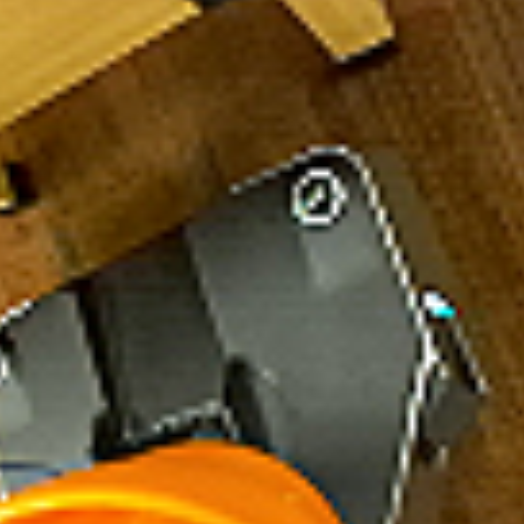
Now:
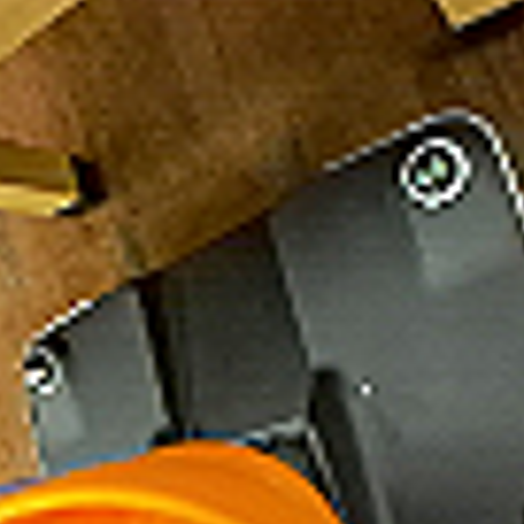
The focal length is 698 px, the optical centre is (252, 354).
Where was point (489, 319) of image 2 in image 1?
[361, 318]
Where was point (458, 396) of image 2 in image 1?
[339, 379]
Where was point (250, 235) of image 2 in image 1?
[169, 243]
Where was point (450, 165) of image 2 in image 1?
[329, 194]
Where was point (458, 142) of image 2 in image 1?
[336, 173]
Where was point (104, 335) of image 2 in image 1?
[45, 333]
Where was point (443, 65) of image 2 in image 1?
[331, 89]
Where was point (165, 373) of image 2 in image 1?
[103, 366]
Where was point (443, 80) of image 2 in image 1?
[331, 102]
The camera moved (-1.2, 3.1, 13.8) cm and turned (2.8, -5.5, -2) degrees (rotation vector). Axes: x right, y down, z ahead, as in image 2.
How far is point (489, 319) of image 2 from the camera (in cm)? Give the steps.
In image 1: (361, 318)
Lens distortion: small
Without the rotation = (361, 318) rotated by (-2.8, 5.5, 2) degrees = (431, 357)
Disparity in x = 431 - 489 = -58 px
Pixels from centre = 431 - 252 = 179 px
Depth = (focal length * move right - pixels from centre * move ahead) / disparity = (698 * (-1.2) - 179 * 13.8) / (-58) = (-837.6 - 2470.2) / (-58) = -3307.8 / (-58) = 57.0 cm
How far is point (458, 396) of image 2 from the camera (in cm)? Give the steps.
In image 1: (339, 379)
Lens distortion: small
Without the rotation = (339, 379) rotated by (-2.8, 5.5, 2) degrees = (407, 418)
Disparity in x = 407 - 458 = -51 px
Pixels from centre = 407 - 252 = 155 px
Depth = (focal length * move right - pixels from centre * move ahead) / disparity = (698 * (-1.2) - 155 * 13.8) / (-51) = (-837.6 - 2139) / (-51) = -2976.6 / (-51) = 58.4 cm
